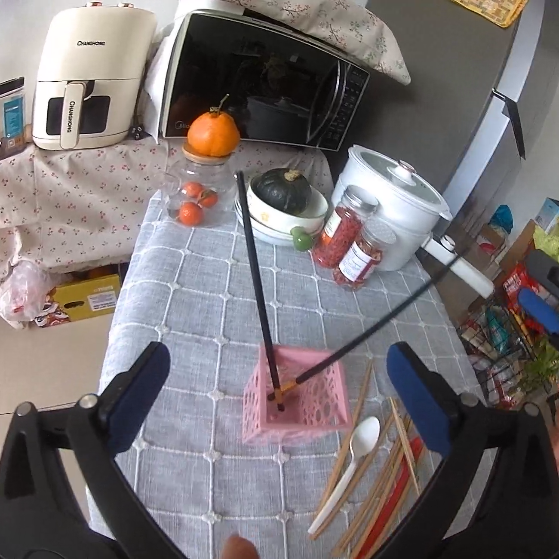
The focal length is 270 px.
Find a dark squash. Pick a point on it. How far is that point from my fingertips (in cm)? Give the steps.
Where the fingertips would meet: pixel (276, 339), depth ≈ 13.1 cm
Dark squash: pixel (283, 189), depth ≈ 42.9 cm
Forward = object depth - fingertip depth = 42.9 - 13.1 = 29.8 cm
Right of the fingertips ≈ 1.0 cm
Down from the fingertips ≈ -17.1 cm
Total distance = √(forward² + right² + down²) = √(29.8² + 1.0² + (-17.1)²) = 34.4 cm
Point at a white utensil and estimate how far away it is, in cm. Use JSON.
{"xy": [364, 439], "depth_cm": 25.6}
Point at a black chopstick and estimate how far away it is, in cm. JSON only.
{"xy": [271, 360], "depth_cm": 21.6}
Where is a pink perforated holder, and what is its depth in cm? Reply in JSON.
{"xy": [318, 410], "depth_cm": 22.7}
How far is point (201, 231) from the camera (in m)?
0.433
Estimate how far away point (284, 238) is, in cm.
43.6
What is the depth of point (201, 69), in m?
0.338
